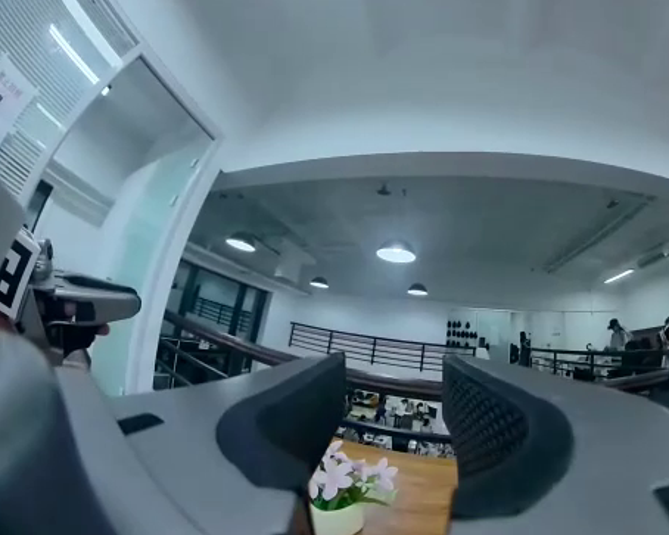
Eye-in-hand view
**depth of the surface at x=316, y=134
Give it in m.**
1.523

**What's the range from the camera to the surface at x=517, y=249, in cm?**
409.7

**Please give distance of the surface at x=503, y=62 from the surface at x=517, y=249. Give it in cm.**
442.8

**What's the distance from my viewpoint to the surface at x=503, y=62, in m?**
1.106

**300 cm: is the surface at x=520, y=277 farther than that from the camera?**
Yes

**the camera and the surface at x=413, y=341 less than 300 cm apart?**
No

